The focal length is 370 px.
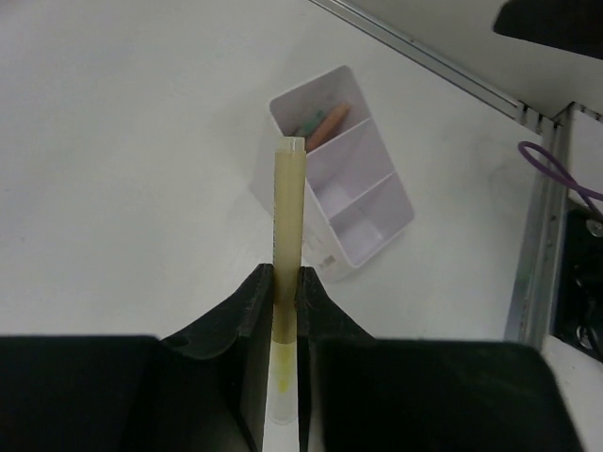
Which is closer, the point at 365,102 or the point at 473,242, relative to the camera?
the point at 365,102

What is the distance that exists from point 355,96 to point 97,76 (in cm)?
28.9

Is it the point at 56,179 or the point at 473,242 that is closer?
the point at 56,179

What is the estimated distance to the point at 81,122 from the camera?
0.38 metres

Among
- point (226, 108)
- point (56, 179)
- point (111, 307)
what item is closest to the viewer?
point (111, 307)

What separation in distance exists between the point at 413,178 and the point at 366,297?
0.17 metres

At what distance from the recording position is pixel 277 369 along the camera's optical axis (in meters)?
0.15

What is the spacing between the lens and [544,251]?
1.546 feet

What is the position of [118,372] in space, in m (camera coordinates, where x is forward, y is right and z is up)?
(0.032, -0.016, -0.012)

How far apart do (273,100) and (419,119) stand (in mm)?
291

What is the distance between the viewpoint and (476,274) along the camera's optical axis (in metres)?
0.43

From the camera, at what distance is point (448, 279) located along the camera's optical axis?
423 millimetres

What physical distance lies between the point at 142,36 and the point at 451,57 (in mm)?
499

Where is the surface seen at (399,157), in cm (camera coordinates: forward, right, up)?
(47.0, 13.1, 9.5)

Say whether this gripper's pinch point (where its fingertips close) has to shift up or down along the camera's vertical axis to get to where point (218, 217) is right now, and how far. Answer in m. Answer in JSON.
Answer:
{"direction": "up", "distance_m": 0.032}

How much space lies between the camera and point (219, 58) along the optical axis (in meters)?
0.46

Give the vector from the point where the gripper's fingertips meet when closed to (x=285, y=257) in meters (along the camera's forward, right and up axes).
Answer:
(-0.013, 0.001, 0.007)

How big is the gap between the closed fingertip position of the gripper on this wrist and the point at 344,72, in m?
0.24

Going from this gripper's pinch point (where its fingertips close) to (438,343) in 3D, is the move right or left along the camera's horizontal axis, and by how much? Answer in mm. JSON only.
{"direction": "right", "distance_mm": 19}

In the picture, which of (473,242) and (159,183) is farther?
(473,242)

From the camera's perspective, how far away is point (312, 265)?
0.38m

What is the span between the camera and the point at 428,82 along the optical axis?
1.755ft

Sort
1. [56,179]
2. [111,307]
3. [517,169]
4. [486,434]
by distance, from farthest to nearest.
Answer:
[517,169]
[56,179]
[111,307]
[486,434]

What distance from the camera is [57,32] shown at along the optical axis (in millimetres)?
413

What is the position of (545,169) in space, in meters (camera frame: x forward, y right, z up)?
(0.509, 0.346, 0.087)

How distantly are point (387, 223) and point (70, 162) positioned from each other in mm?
331

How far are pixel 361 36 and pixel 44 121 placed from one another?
0.42m
